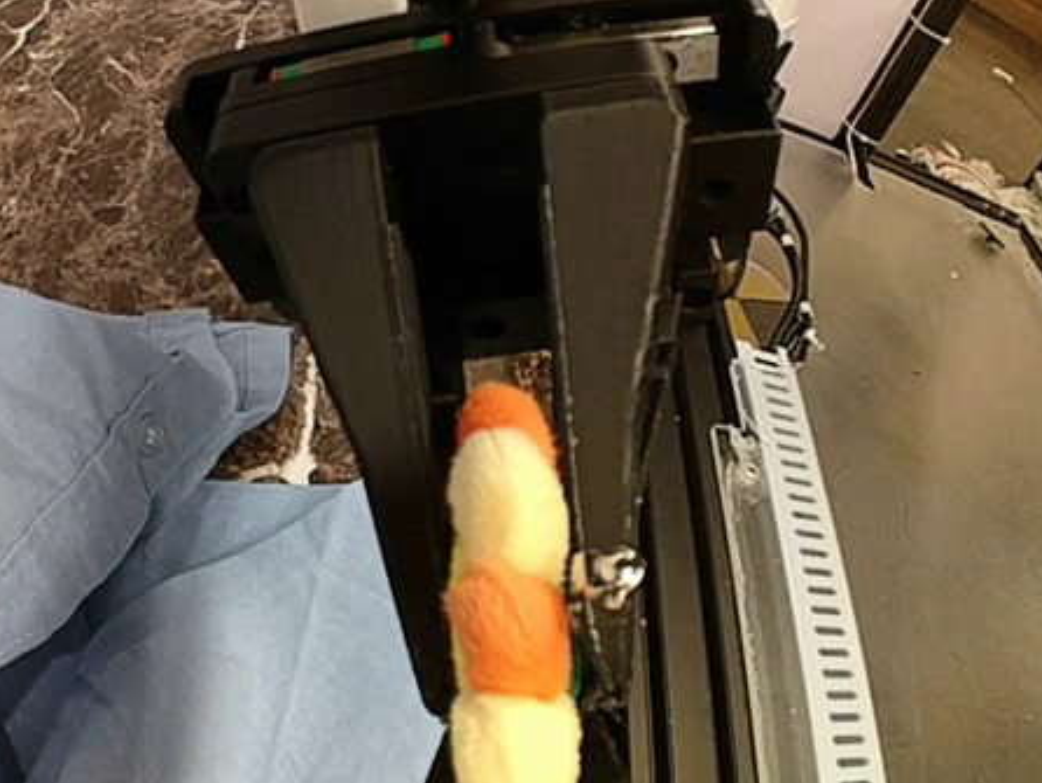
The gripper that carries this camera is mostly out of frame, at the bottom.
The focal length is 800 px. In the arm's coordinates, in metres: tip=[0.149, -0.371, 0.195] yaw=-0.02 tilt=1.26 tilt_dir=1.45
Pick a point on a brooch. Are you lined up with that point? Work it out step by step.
Brooch: at (510, 615)
Where the gripper would land if it went straight down: (506, 755)
Offset right in the image ≈ -0.010 m
Offset up in the image ≈ 0.002 m
Image right, in the arm's axes = (cos(yaw), sin(yaw)) = (cos(-0.02), sin(-0.02)) = (1.000, -0.020)
Image up, in the arm's axes = (-sin(yaw), cos(yaw)) = (0.020, 1.000)
Move = offset right * image right + offset up * image up = -0.010 * (1.000, -0.020) + 0.002 * (0.020, 1.000) = (-0.010, 0.002) m
Target = tip + move = (0.149, -0.371) + (-0.010, 0.002) = (0.139, -0.369) m
Length of the move = sqrt((-0.010)^2 + 0.002^2) = 0.010 m
Lined up (within 0.02 m)? 0.010 < 0.02, so yes
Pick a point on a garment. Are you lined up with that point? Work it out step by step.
Garment: at (33, 615)
Where the gripper would land if it went straight down: (506, 755)
Offset right in the image ≈ -0.092 m
Offset up in the image ≈ 0.044 m
Image right, in the arm's axes = (cos(yaw), sin(yaw)) = (cos(-0.02), sin(-0.02)) = (1.000, -0.020)
Image up, in the arm's axes = (-sin(yaw), cos(yaw)) = (0.020, 1.000)
Move = offset right * image right + offset up * image up = -0.092 * (1.000, -0.020) + 0.044 * (0.020, 1.000) = (-0.091, 0.046) m
Target = tip + move = (0.149, -0.371) + (-0.091, 0.046) = (0.058, -0.325) m
Length of the move = sqrt((-0.091)^2 + 0.046^2) = 0.102 m
Lined up (within 0.02 m)? 0.102 >= 0.02, so no
